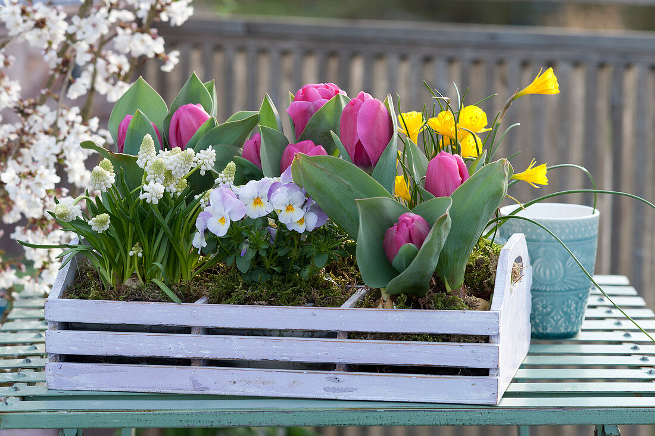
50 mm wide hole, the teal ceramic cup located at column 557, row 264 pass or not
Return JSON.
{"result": false}

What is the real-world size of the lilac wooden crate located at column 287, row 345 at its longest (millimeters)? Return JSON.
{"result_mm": 401}

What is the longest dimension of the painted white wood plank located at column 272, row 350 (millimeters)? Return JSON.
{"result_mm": 377}

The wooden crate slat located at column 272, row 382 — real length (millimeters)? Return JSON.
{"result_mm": 376}

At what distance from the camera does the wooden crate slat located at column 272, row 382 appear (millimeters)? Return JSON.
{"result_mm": 838}

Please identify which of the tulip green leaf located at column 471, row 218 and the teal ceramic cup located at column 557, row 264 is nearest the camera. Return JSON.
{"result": "tulip green leaf"}

